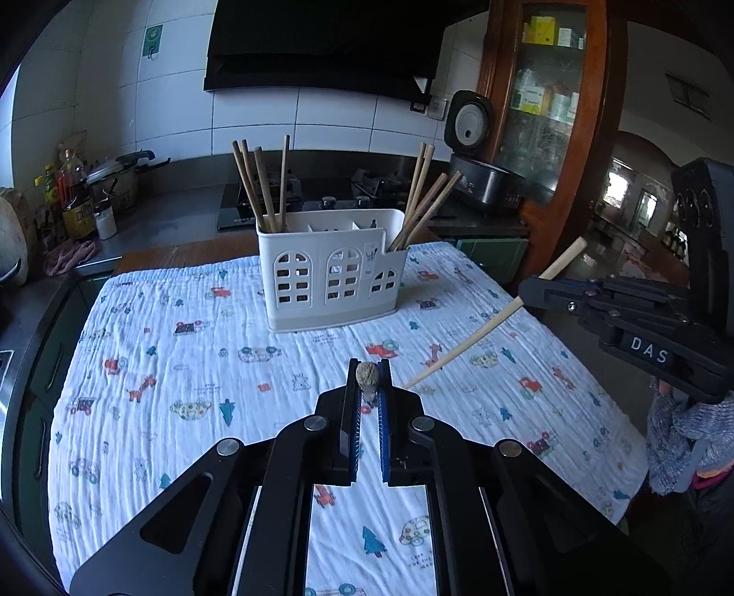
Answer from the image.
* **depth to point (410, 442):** 7 centimeters
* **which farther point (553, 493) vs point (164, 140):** point (164, 140)
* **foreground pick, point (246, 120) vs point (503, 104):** point (246, 120)
